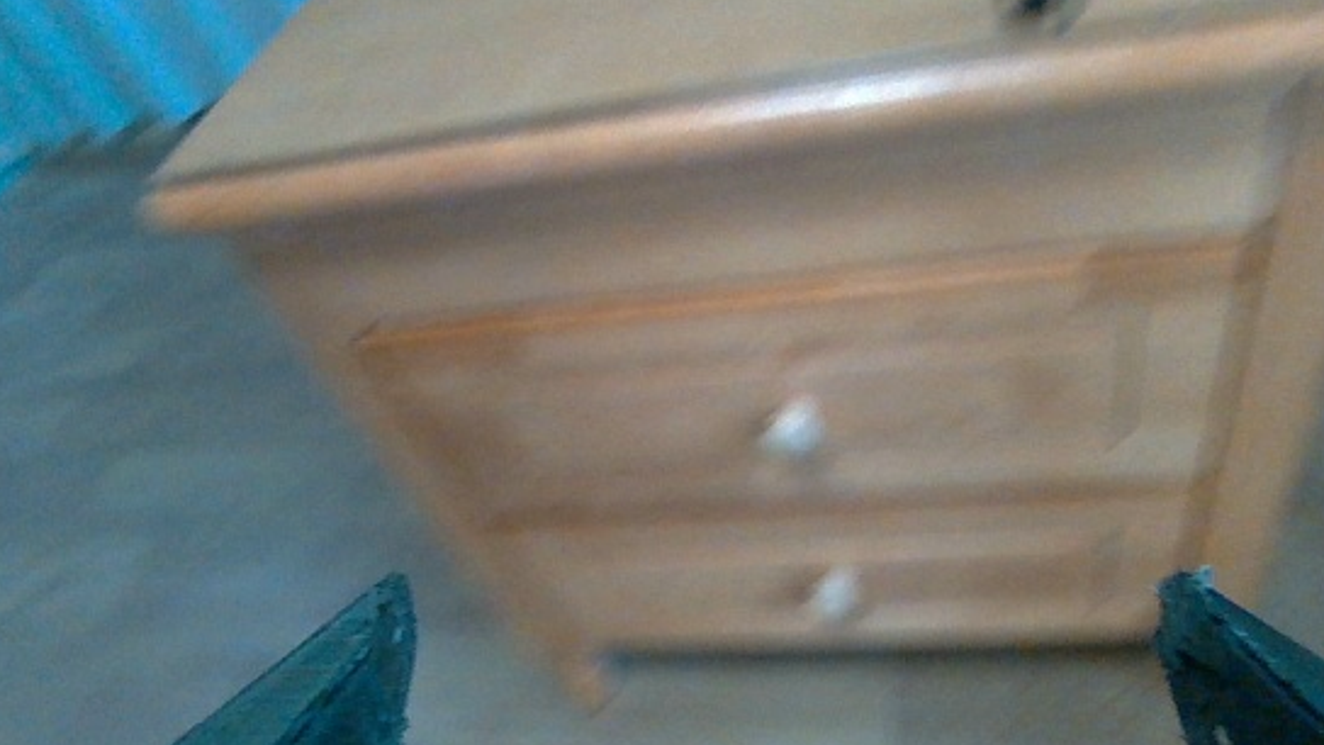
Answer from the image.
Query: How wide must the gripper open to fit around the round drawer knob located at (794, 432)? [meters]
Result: 0.030 m
